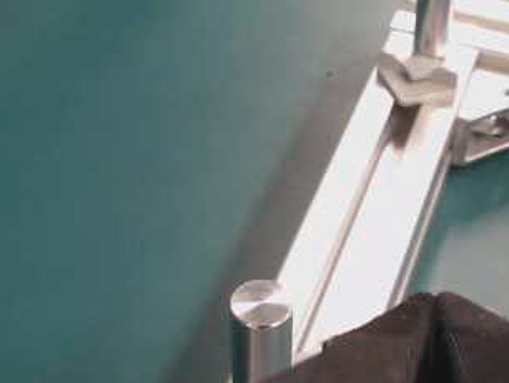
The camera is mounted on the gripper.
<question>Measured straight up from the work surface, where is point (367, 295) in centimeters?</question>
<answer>2.0 cm</answer>
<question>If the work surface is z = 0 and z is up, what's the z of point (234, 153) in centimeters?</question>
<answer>0.0 cm</answer>
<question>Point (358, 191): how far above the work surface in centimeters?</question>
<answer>1.8 cm</answer>
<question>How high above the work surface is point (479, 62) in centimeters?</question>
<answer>1.5 cm</answer>
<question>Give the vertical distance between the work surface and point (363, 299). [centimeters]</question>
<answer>2.0 cm</answer>
